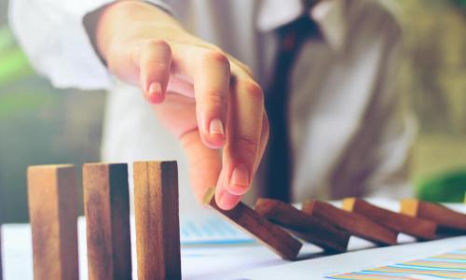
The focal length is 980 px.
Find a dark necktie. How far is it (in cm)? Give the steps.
Position in the image: (281, 107)
Endpoints: (272, 197), (293, 21)
Size in the image = sqrt((293 - 272)**2 + (197 - 21)**2) = 177 px
Real size ~ 25.2 cm
Distance from the camera = focal length * real size / size in the image = 980 * 25.2 / 177 = 139.5 cm
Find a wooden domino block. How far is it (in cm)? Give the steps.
Position in the image: (259, 229)
Endpoints: (206, 195), (298, 252)
Size in the image = sqrt((298 - 206)**2 + (252 - 195)**2) = 108 px
Real size ~ 7.7 cm
Distance from the camera = focal length * real size / size in the image = 980 * 7.7 / 108 = 69.9 cm
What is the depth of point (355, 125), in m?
1.541
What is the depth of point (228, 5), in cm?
142.8
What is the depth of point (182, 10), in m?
1.392
